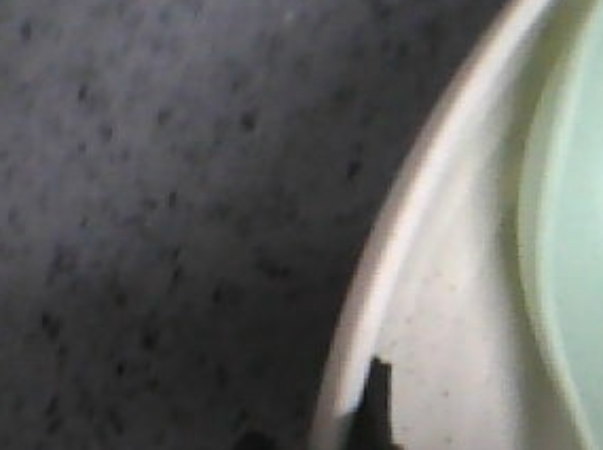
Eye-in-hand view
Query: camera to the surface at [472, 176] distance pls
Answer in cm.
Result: ~15.3 cm.
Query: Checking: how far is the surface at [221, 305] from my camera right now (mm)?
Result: ~176 mm.
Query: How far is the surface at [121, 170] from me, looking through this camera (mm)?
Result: ~173 mm.
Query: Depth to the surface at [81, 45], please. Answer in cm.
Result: ~17.2 cm.
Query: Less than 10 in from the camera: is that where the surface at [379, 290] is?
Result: Yes.
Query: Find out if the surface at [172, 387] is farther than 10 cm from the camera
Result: Yes.
